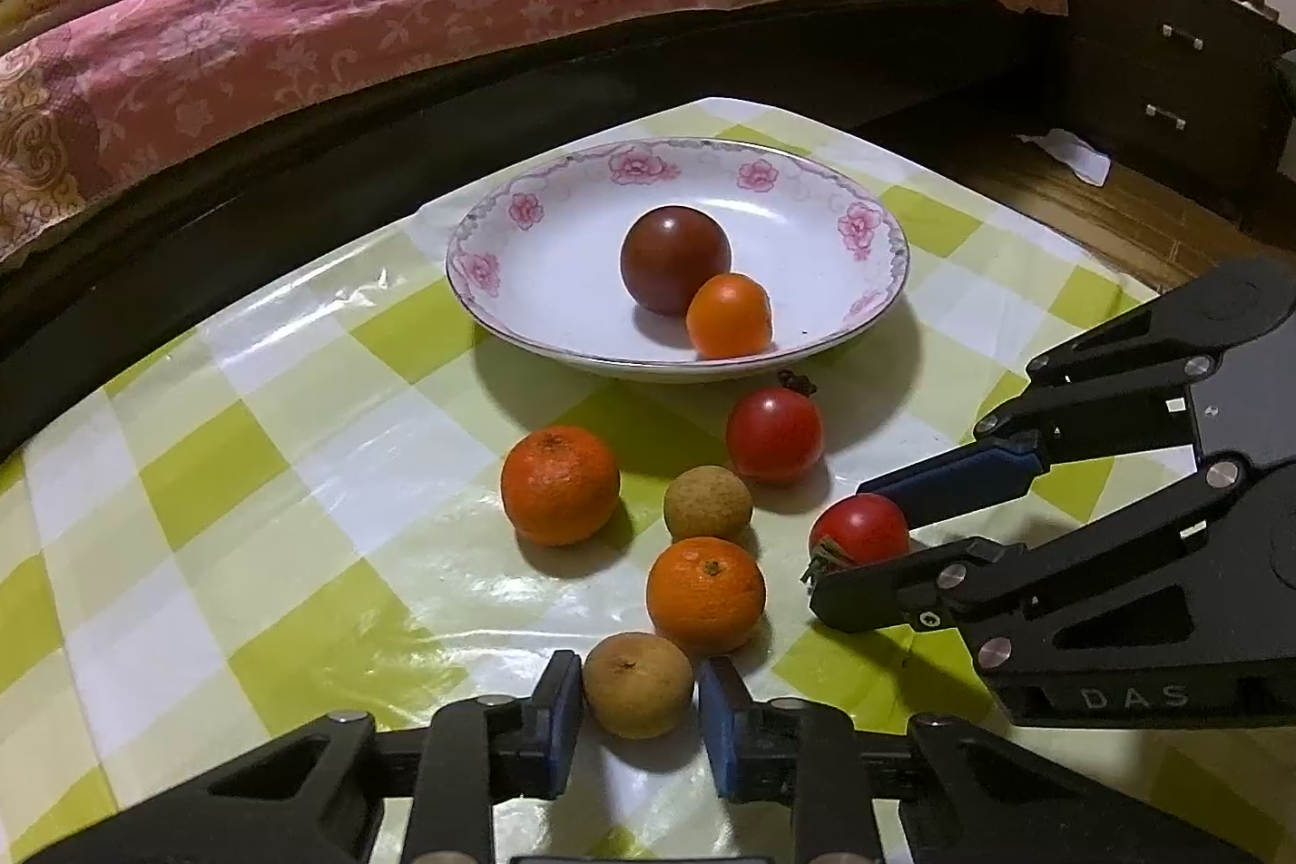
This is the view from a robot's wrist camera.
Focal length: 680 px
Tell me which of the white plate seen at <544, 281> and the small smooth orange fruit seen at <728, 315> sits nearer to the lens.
It looks like the small smooth orange fruit is nearer.
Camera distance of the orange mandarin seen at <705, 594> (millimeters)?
Approximately 159 millimeters.
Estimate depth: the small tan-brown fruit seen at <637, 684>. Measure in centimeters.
It's 14.5 centimeters away.
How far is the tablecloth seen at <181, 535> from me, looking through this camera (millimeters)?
Roughly 199 millimeters from the viewpoint.
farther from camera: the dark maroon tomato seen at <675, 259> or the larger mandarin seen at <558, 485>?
Farther: the dark maroon tomato
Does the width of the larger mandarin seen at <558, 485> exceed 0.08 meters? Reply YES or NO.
NO
